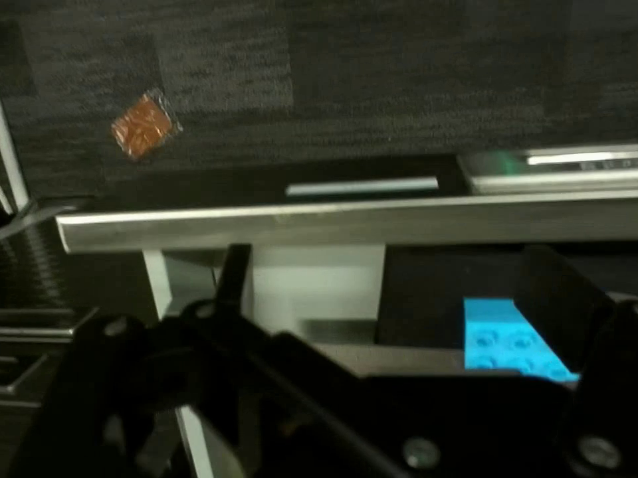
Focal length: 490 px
distance from the carpet at 389,86 to point 121,170 is roughly 26 inches
Judging by eye, the carpet at 389,86 is 40 inches from the camera.
Looking through the camera, the orange packet at 144,126 is about 45 inches away.
Looking through the camera, point 141,48 is about 42 inches away.
For point 121,170 versus point 637,271, closer to the camera is point 637,271.
Of the pair point 108,131 and point 450,320, the one farther out is point 108,131.
